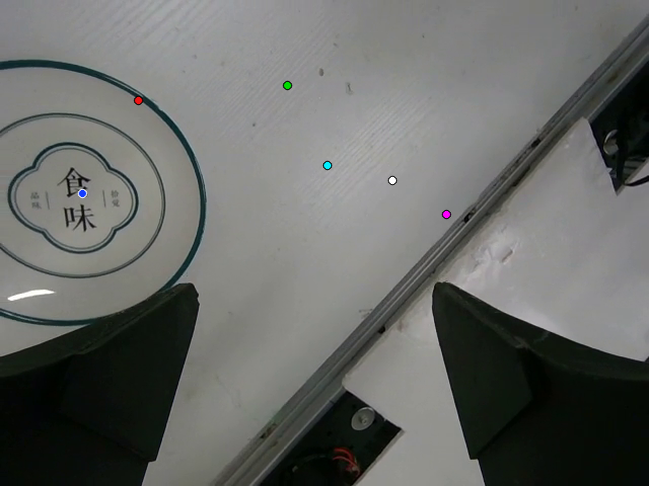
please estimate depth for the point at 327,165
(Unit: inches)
13.7 in, roughly.
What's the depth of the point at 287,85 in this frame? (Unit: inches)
It's about 12.4 in away.
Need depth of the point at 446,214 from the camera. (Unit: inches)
It's roughly 16.4 in from the lens.
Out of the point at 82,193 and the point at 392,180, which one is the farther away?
It's the point at 392,180.
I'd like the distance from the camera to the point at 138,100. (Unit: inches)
About 10.8 in from the camera.
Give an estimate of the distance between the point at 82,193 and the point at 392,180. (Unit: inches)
Around 10.1 in.
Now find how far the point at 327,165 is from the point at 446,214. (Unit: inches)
Around 5.8 in.
